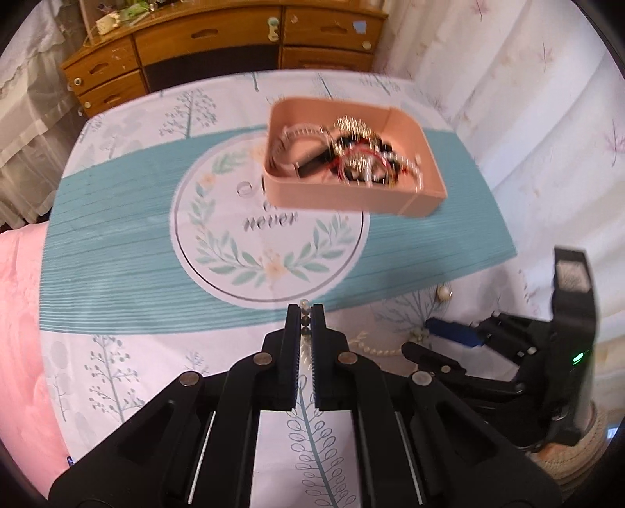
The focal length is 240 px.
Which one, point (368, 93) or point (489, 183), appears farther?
point (489, 183)

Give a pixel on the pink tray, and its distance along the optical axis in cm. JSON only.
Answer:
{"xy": [351, 195], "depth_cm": 21.1}

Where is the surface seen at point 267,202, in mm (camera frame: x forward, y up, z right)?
(234, 45, -39)

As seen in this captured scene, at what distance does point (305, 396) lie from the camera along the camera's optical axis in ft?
0.567

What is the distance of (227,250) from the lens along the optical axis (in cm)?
21.2

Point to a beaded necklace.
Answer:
[305, 321]

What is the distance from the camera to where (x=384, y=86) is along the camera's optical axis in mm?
354

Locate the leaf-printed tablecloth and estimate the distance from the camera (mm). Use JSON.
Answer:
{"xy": [116, 274], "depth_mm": 188}

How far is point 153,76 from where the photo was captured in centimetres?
56.8

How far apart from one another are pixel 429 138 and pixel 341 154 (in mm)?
184

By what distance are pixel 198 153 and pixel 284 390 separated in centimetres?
26.9

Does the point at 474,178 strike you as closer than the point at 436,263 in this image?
No

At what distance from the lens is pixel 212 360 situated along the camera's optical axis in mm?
175

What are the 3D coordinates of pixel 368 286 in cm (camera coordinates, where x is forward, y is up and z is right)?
(21.4, -3.6, 5.6)

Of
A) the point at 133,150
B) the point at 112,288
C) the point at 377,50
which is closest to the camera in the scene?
the point at 112,288

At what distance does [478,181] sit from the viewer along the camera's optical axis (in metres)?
0.293

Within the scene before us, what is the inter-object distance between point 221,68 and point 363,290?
86.4 centimetres

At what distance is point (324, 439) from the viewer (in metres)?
0.159

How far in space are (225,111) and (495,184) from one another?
0.519 m

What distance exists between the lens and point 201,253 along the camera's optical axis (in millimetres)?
208

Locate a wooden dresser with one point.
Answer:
[219, 47]

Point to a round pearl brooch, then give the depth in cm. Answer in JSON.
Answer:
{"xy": [443, 293], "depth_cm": 21.7}
